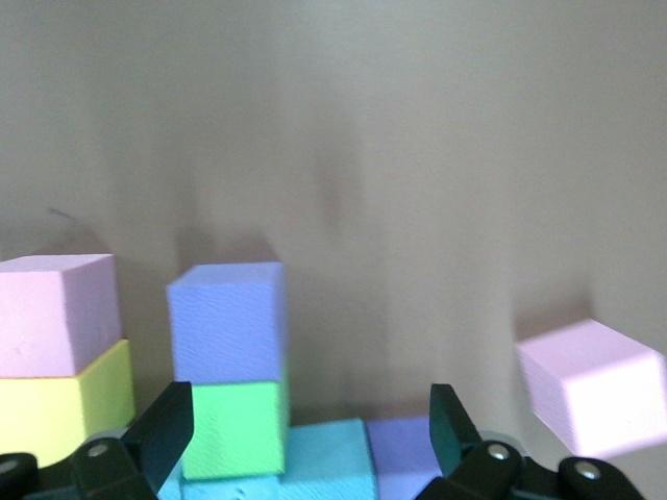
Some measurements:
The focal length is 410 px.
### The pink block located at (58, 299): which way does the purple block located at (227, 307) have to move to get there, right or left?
Left.

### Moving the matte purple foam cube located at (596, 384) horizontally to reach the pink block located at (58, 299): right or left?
Left.

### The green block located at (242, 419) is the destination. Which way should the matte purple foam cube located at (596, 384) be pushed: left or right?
Left.

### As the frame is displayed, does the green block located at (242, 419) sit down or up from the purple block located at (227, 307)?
Down.

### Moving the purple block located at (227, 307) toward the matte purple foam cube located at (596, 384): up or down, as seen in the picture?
Down.

